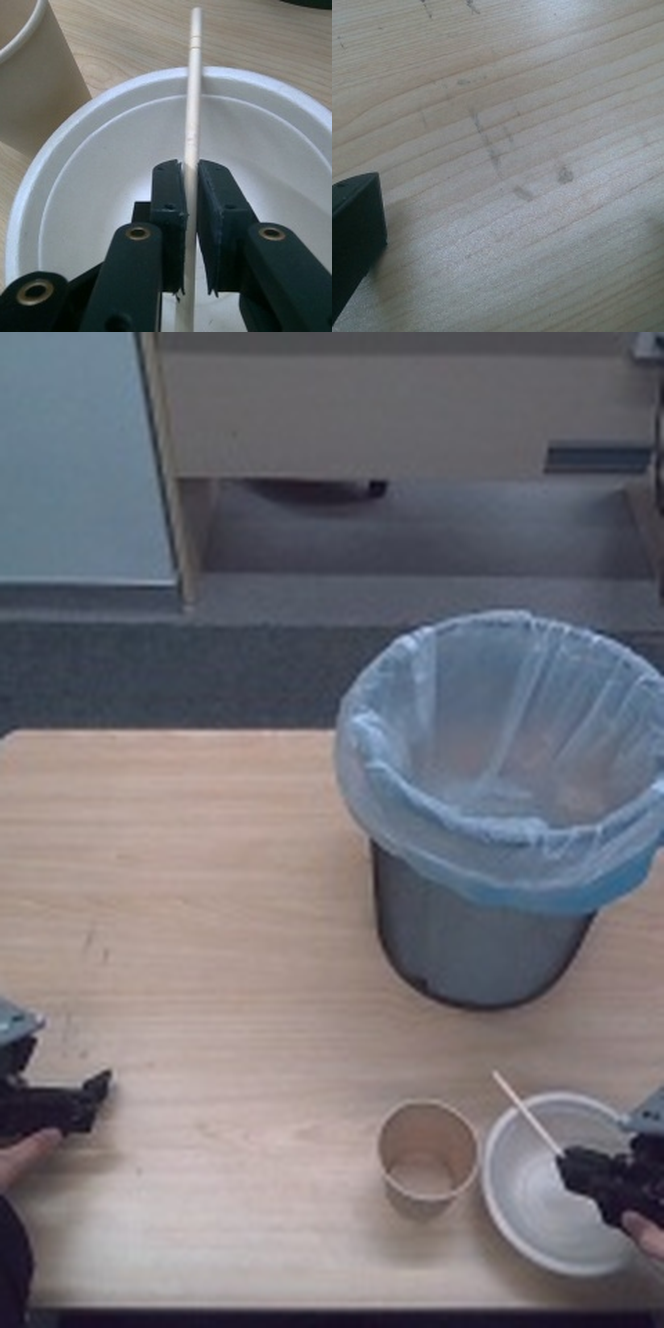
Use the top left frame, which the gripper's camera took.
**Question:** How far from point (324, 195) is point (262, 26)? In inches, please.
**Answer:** ~5.1 in

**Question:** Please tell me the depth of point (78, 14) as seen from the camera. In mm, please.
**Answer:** ~237 mm

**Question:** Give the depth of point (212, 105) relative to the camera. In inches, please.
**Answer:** ~5.4 in

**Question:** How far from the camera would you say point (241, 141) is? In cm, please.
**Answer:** ~14.3 cm

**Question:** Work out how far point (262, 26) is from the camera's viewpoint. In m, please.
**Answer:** ~0.198 m

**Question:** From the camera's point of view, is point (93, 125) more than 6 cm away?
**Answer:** Yes

